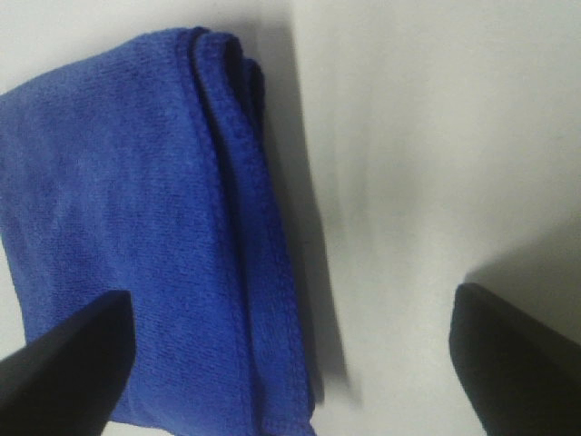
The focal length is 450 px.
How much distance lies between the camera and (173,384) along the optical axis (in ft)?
0.54

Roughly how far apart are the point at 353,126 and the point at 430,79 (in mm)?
27

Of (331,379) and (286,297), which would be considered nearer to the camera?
(286,297)

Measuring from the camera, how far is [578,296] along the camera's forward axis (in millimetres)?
122

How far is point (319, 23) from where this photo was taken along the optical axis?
0.14 meters

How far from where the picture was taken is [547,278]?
0.409 feet

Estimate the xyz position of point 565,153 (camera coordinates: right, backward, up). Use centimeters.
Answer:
(7.0, -11.7, 1.3)

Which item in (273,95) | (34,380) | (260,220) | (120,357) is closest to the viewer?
(34,380)

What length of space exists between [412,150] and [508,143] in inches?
1.02

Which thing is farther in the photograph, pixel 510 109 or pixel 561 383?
pixel 510 109

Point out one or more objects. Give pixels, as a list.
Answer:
- towel [137, 245]

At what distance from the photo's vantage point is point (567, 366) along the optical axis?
0.269 feet

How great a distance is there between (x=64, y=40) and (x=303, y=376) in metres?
0.18

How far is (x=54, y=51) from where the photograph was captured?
216 millimetres

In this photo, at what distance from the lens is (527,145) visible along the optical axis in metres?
0.12

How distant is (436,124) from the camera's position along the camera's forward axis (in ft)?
0.43

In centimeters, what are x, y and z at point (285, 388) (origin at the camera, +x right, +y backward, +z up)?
(-0.2, -14.7, -6.0)

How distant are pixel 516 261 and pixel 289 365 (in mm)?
74
